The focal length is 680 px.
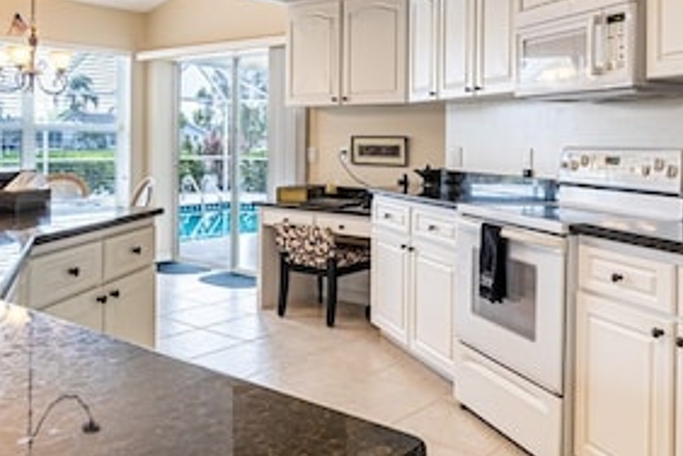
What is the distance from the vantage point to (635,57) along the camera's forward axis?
2390 mm

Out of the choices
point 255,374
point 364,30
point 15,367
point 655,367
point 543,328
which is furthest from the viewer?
point 364,30

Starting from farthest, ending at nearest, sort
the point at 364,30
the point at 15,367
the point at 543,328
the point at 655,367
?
the point at 364,30, the point at 543,328, the point at 655,367, the point at 15,367

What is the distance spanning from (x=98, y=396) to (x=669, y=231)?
2060 mm

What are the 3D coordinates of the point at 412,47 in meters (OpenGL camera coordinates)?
(0.44, 1.12, -4.06)

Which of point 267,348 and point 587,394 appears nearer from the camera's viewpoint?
point 587,394

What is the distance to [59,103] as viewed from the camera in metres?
6.37

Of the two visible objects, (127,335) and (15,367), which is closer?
(15,367)

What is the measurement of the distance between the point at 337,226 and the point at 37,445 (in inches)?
154

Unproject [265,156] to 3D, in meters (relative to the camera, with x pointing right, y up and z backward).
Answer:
(-0.68, 0.66, -6.06)

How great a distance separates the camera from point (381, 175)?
502cm

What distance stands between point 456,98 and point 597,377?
1.78m

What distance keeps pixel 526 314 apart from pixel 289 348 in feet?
5.97

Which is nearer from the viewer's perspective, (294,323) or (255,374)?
(255,374)

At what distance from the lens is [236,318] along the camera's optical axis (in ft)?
15.7

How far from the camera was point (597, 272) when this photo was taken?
239cm

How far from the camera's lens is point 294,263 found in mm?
4637

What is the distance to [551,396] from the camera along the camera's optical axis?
2596 millimetres

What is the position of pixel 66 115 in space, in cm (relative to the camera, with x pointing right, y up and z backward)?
(-262, 110, -643)

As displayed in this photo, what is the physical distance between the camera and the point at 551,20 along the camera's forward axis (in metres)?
2.81

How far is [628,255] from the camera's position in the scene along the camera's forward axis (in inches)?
88.3

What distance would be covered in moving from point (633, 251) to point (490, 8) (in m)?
1.59

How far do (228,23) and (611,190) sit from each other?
415 cm
